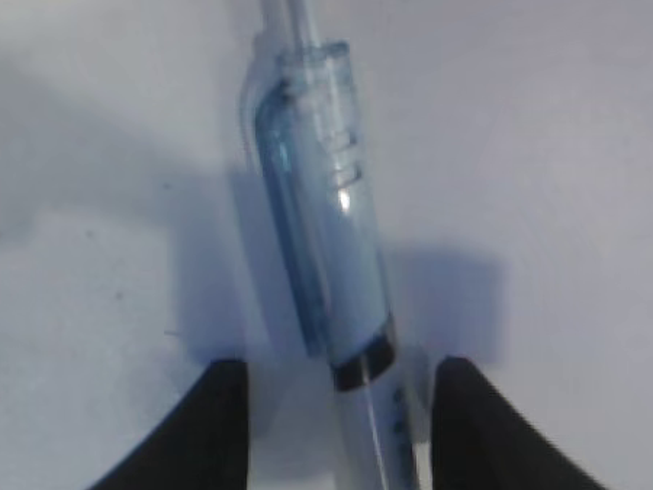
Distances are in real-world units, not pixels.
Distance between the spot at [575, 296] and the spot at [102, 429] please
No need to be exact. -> 3 inches
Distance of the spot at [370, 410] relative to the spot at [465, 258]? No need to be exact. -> 1 inch
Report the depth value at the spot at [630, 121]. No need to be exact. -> 4 inches
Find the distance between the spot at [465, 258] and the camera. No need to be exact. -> 5 inches
